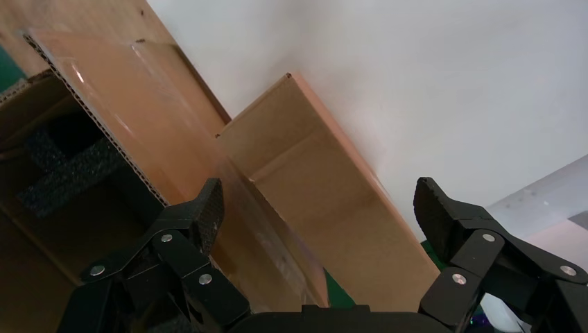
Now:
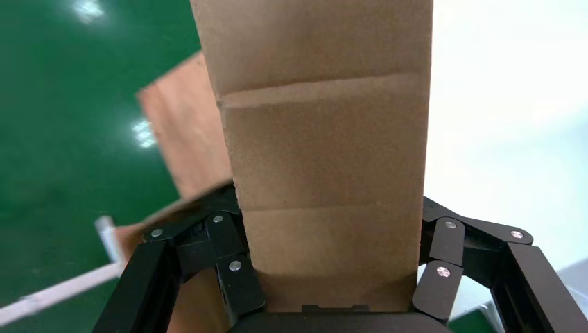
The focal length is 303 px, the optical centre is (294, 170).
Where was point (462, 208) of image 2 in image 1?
[411, 130]
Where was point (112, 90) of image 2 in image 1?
out of view
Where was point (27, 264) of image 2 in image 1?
out of view
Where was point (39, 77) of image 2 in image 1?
out of view
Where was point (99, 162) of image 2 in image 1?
out of view
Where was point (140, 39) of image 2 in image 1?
out of view
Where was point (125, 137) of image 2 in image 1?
out of view
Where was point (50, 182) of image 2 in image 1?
out of view
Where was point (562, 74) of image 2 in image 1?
out of view
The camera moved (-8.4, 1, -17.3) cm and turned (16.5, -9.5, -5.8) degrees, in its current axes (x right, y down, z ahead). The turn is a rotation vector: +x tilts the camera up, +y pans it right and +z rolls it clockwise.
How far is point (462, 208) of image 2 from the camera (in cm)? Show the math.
Match in image 1: (411, 130)
Lens distortion: small
Without the rotation = (411, 130) rotated by (-16.5, 9.5, 5.8) degrees = (474, 234)
Parallax in y = 234 − 208 = 26 px
Pixels from centre = 234 − 170 = 64 px
Depth = (focal length × move down − pixels from centre × move ahead) ÷ parallax = (303 × 1 − 64 × (-17.3)) ÷ 26 = (303 − (-1107.2)) ÷ 26 = 1410.2 ÷ 26 = 54.2 cm
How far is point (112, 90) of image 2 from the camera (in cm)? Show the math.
Match in image 1: out of view, so can't triangulate
Depth ≈ 62.1 cm
